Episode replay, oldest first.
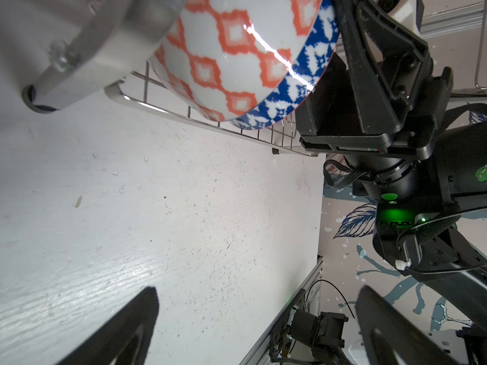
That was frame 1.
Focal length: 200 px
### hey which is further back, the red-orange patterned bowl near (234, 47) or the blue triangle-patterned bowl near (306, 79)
The blue triangle-patterned bowl.

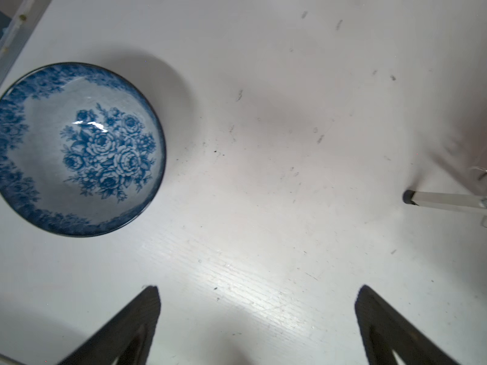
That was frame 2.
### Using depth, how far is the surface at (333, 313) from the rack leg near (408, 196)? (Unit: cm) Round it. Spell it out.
Sixteen centimetres.

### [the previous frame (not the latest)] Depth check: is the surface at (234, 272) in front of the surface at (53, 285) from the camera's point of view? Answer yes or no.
No.

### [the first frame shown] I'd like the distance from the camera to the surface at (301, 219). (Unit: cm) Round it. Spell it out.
Fifty-five centimetres.

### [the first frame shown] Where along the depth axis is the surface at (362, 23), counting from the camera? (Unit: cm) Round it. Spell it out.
Ten centimetres.

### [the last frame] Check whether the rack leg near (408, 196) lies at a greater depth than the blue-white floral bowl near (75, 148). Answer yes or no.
Yes.

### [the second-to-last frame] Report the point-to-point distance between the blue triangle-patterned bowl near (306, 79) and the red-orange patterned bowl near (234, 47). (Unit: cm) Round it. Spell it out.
Five centimetres.

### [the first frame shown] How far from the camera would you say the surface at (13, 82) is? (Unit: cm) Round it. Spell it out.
Twelve centimetres.

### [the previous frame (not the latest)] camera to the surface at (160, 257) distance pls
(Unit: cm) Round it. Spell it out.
Twenty-one centimetres.

